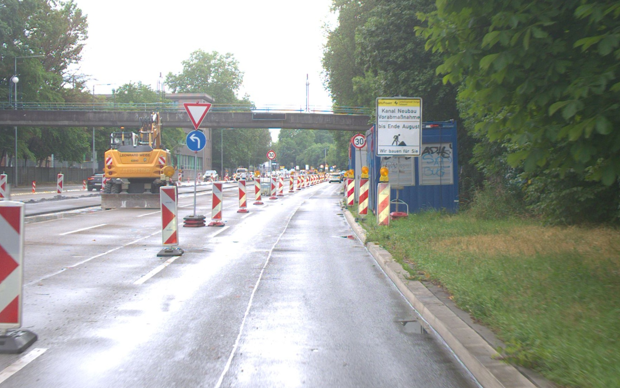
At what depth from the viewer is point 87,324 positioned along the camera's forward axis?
12288 millimetres

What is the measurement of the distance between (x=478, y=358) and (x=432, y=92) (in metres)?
32.0

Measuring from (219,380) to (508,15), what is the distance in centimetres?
447

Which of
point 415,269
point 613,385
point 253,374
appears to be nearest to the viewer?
point 613,385

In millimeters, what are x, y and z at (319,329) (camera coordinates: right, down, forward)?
(90, 1322, 11989)

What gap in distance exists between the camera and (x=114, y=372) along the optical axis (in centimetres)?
957

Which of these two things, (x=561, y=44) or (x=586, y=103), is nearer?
(x=586, y=103)

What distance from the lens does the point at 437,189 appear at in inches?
1411

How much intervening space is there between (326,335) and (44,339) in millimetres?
2673

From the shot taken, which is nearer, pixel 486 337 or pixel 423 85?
pixel 486 337

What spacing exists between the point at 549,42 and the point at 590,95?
0.60m

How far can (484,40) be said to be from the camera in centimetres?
1232

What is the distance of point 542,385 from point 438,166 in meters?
27.6

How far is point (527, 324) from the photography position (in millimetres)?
10168

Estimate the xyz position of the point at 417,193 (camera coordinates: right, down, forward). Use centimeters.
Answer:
(317, -1, 3585)

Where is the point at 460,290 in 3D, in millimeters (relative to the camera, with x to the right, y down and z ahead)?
(1712, 1088, 13862)

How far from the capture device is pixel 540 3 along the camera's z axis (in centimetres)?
1124

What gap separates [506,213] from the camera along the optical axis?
102 ft

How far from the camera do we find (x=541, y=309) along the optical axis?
11.4 meters

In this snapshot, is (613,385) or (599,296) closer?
(613,385)

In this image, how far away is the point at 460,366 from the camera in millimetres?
9848

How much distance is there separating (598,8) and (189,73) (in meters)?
24.4

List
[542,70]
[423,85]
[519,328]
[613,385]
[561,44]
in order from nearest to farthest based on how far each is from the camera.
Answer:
[613,385]
[519,328]
[542,70]
[561,44]
[423,85]
